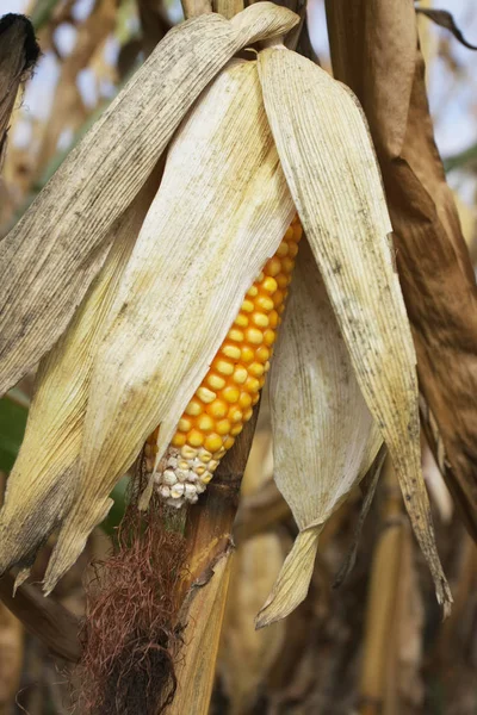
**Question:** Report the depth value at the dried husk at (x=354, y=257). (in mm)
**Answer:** It's roughly 541 millimeters from the lens.

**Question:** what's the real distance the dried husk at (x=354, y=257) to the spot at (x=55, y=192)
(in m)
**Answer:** Straight line: 0.133 meters.

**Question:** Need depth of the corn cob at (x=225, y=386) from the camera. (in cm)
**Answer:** Looks like 55.6 centimeters.

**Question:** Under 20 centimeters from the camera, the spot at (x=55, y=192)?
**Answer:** No

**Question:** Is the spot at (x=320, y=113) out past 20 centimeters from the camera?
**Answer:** Yes

